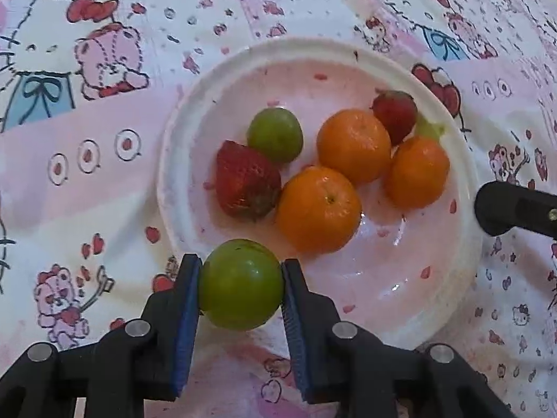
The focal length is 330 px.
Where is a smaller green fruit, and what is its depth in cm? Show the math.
Pixel: (275, 134)
Opposite edges: (253, 118), (301, 149)
Span in the image = √((301 - 253)² + (149 - 118)²) = 57 px
Physical span ≈ 3.1 cm
Distance = focal length × physical span / span in the image = 330 × 3.1 / 57 = 17.9 cm
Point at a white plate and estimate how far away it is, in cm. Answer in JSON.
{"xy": [178, 141], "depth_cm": 16.7}
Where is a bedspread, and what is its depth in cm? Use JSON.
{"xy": [23, 173], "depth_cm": 16.0}
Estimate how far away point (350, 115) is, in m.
0.17
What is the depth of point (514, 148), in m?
0.20
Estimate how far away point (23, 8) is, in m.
0.19
